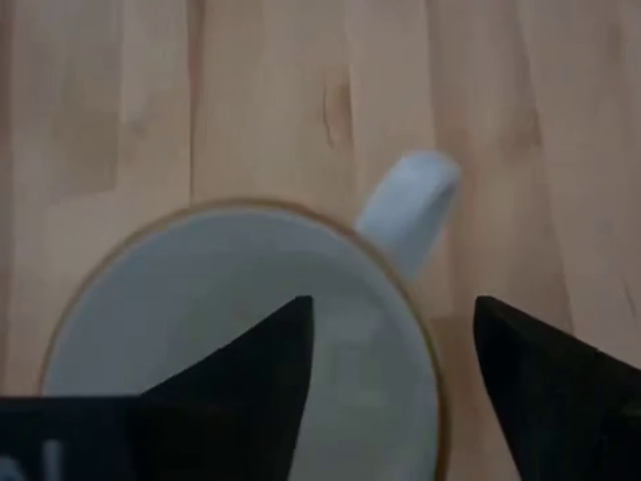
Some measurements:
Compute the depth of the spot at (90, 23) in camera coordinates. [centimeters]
Around 28.8 centimeters.
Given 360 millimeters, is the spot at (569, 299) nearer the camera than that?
Yes.
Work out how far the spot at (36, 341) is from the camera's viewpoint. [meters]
Around 0.253 meters.
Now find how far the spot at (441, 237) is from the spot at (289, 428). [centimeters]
Around 14.6 centimeters.
